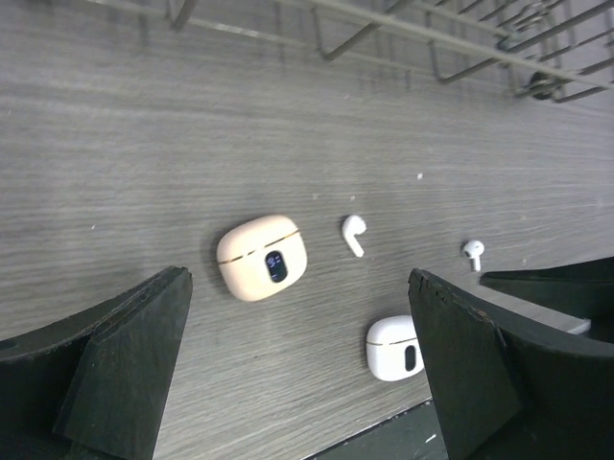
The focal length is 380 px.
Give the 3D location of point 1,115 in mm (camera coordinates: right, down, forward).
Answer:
(-139, -53, 169)

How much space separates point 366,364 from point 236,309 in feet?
0.375

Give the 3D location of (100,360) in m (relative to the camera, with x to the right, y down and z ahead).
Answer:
(-0.047, 0.029, 0.084)

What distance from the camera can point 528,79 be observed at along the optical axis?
0.438m

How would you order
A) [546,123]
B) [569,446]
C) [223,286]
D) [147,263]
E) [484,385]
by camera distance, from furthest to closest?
[546,123] → [223,286] → [147,263] → [484,385] → [569,446]

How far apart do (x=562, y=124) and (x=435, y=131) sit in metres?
0.267

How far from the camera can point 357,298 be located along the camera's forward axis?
0.910ft

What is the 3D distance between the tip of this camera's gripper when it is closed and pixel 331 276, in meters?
0.119

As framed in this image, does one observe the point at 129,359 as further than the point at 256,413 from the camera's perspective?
No

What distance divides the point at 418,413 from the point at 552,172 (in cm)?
34.4

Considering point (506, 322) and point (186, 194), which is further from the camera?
point (186, 194)

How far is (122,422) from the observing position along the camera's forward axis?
0.094 m

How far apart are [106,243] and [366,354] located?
0.186 metres

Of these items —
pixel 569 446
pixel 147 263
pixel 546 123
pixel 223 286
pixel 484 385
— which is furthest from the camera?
pixel 546 123

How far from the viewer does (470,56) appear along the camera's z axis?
37.7cm

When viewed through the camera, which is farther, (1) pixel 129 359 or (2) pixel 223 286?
(2) pixel 223 286

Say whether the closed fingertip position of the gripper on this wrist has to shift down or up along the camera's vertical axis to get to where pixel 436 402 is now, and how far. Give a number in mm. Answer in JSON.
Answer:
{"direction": "down", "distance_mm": 37}

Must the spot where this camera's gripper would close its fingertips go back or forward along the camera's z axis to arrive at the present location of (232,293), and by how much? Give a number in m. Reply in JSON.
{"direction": "forward", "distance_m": 0.065}

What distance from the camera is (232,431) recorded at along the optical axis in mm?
219

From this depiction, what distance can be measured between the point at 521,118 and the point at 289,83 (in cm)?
31.2

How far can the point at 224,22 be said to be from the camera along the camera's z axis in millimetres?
232

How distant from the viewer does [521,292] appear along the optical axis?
0.259m

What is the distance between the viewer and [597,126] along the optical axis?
21.63 inches

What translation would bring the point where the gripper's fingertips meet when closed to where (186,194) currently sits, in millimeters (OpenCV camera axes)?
(-65, -40, 64)

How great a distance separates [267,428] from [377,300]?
119 millimetres

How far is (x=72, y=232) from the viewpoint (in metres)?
0.182

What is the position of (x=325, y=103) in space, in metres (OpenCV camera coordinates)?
(0.013, -0.093, 0.272)
